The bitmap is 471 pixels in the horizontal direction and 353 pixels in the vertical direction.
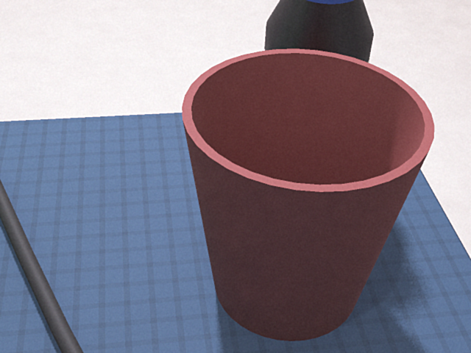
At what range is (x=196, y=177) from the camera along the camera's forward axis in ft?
0.717

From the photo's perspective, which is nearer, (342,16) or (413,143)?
(413,143)

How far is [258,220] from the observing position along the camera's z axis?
0.666 feet

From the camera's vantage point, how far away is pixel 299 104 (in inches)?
10.15

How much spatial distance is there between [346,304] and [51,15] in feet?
7.165

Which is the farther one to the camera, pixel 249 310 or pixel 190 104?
pixel 249 310

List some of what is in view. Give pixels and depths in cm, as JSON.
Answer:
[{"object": "cup", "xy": [304, 135], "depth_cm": 26.4}]

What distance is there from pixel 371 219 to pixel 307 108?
67mm

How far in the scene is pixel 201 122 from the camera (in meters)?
0.232

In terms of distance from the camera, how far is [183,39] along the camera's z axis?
2162mm

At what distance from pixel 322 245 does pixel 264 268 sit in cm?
2.2

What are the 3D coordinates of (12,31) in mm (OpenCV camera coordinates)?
(-700, -455, 2160)

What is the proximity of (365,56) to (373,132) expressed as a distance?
47mm

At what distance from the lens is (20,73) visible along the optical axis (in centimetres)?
196.6

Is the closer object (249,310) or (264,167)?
(249,310)

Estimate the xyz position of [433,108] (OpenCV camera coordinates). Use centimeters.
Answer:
(54.9, -18.8, 190.9)

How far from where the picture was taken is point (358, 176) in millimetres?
259

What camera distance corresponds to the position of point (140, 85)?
6.371 ft
